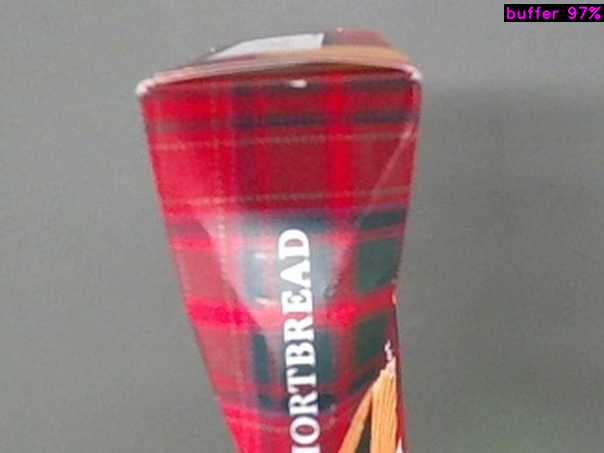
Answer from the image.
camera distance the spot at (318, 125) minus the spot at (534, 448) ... -0.537 m.
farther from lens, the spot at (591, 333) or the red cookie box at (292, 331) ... The spot at (591, 333).
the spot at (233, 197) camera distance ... 0.105 m.
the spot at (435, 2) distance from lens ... 0.492 m.
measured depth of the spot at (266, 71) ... 0.101 m.
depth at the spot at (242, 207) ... 0.105 m.
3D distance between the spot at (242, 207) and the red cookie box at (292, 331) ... 0.020 m.
